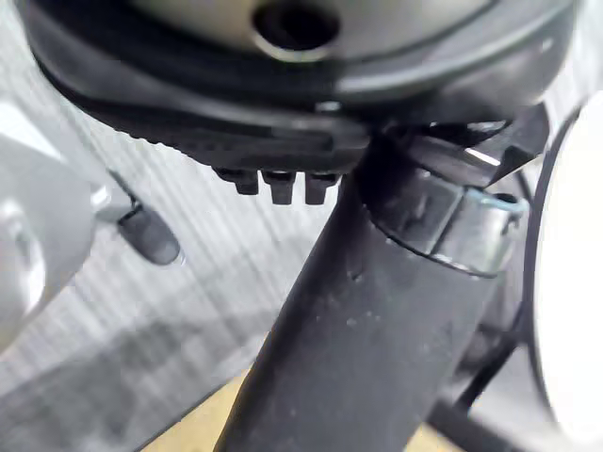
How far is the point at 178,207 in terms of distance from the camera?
1.870 feet

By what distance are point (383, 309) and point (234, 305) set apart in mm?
617

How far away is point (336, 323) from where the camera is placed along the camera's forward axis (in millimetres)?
58

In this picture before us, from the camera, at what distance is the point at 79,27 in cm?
3.5

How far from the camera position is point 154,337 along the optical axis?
566 mm

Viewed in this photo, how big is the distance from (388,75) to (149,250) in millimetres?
609

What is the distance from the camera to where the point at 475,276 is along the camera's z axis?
0.171 feet

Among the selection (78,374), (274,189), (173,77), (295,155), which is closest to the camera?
(173,77)

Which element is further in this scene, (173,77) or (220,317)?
(220,317)

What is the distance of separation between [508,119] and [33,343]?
0.713 m

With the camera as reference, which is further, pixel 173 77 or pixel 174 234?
pixel 174 234

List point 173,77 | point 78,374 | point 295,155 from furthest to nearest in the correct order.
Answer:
point 78,374 → point 295,155 → point 173,77

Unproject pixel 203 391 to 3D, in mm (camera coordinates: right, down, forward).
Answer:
(-235, 321, 608)

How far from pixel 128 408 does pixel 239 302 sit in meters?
0.284

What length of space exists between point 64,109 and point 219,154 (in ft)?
2.033

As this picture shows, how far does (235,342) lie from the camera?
0.632 metres

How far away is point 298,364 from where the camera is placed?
6.2cm

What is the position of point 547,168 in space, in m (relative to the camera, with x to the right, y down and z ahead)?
(0.453, -0.144, 0.540)

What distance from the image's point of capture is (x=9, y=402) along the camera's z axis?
475mm

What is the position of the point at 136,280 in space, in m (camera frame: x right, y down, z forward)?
(-0.343, 0.073, 0.546)

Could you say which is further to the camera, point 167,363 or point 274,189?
point 167,363

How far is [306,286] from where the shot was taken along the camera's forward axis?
0.207 ft

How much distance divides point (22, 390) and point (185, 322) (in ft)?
0.930
